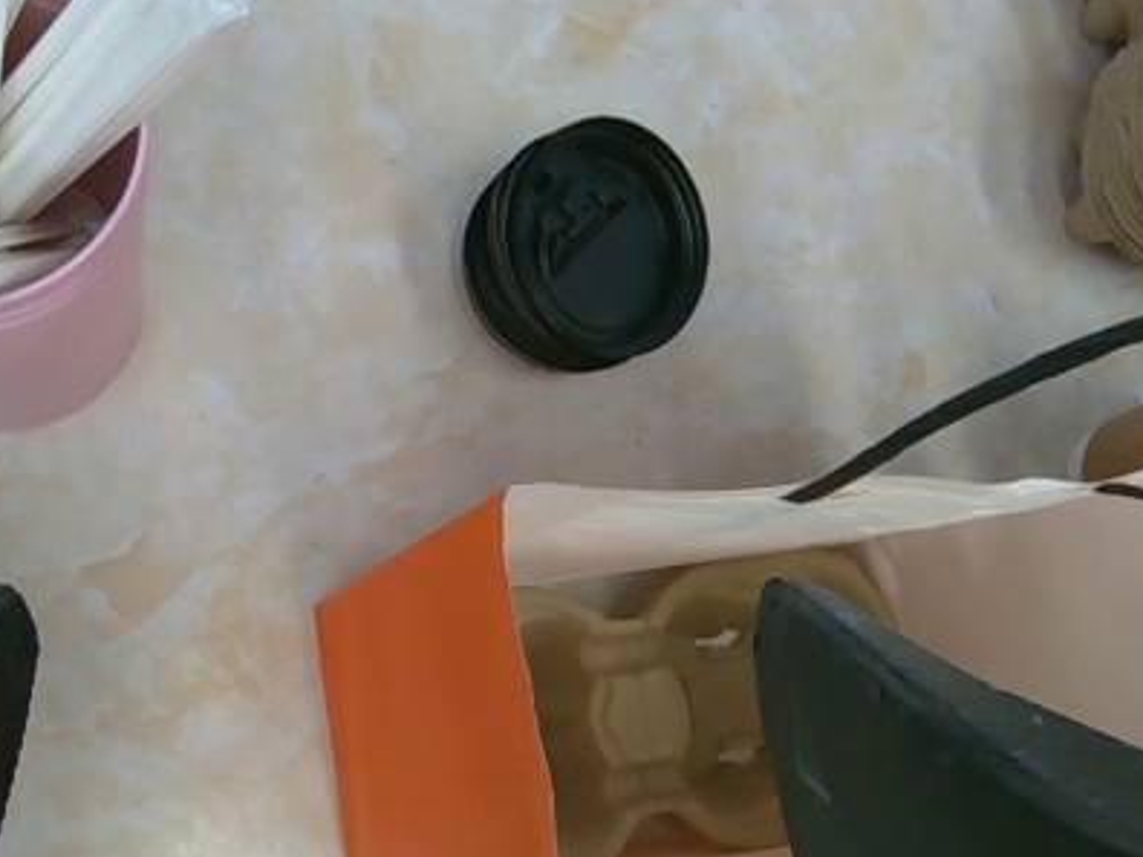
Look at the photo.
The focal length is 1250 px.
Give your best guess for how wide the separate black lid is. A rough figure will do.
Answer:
~102 millimetres.
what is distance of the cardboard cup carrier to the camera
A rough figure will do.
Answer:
~454 millimetres.
